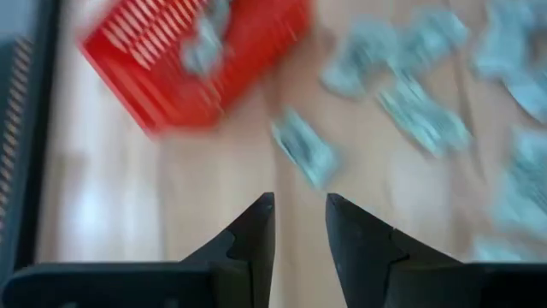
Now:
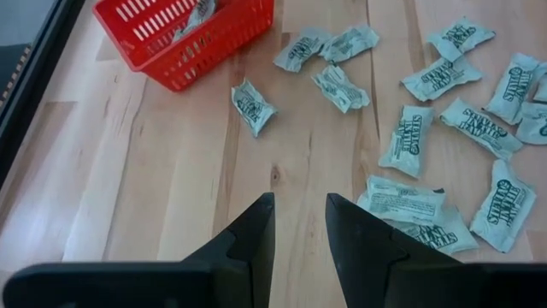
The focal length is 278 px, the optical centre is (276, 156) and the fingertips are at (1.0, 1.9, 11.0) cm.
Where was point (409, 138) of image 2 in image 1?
[533, 183]
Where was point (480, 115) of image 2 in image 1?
out of view
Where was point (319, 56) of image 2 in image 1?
[382, 64]
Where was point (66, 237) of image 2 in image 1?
out of view
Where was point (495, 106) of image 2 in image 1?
out of view
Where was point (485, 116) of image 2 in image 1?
out of view
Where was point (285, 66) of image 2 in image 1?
[337, 84]
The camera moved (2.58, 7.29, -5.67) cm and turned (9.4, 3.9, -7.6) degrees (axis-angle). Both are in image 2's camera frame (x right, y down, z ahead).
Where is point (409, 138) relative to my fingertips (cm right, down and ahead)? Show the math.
Match in image 1: (533, 183)
Lens distortion: small
With the camera's turn undone = (533, 183) rotated by (-9.4, -3.9, 7.6) degrees = (500, 260)
Disparity in y = 260 - 138 = 122 px
Pixels from centre = 260 - 156 = 104 px
Depth = (focal length · move down - pixels from centre · move ahead) / disparity = (278 · 7.29 - 104 · (-5.67)) / 122 = (2026.62 - (-589.68)) / 122 = 2616.3 / 122 = 21.4 cm
Right of the camera = (x - centre x) · depth / focal length = (409 - 276) · 21.4 / 278 = 10.2 cm
Down from the camera = (y - centre y) · depth / focal length = (138 - 156) · 21.4 / 278 = -1.4 cm
Offset = (right, down, depth) - fingertips = (10.2, -1.4, 21.4) - (1.0, 1.9, 11.0) = (9.2, -3.3, 10.4) cm
Is that point where the fingertips would close? no
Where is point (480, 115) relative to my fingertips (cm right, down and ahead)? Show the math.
Match in image 1: out of view, so can't triangulate
Depth ≈ 20.4 cm
Right of the camera ≈ 15.2 cm
Down from the camera ≈ -3.0 cm
Offset = (right, down, depth) - fingertips = (15.2, -3.0, 20.4) - (1.0, 1.9, 11.0) = (14.2, -4.9, 9.4) cm
Is that point where the fingertips would close? no
